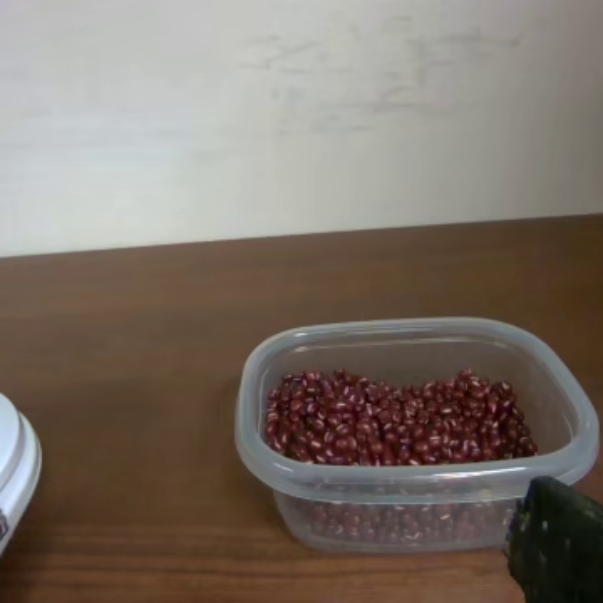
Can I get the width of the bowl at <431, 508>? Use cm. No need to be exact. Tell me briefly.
Roughly 15 cm.
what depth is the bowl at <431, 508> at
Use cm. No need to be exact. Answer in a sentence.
It's 23 cm away.
